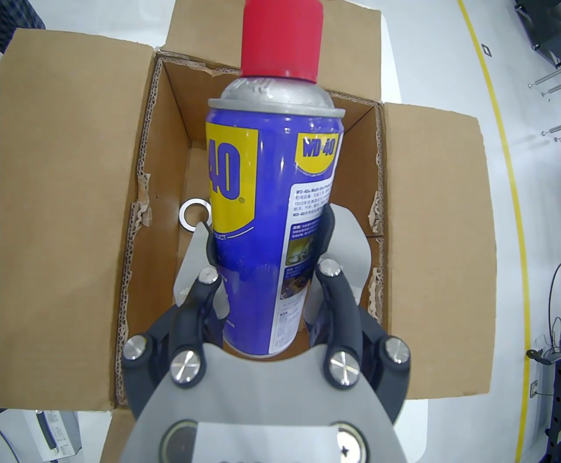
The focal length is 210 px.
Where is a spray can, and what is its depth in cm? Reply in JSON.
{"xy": [271, 175], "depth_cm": 8.5}
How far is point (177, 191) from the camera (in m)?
0.29
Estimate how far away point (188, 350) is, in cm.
6.0
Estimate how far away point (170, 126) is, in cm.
23.0
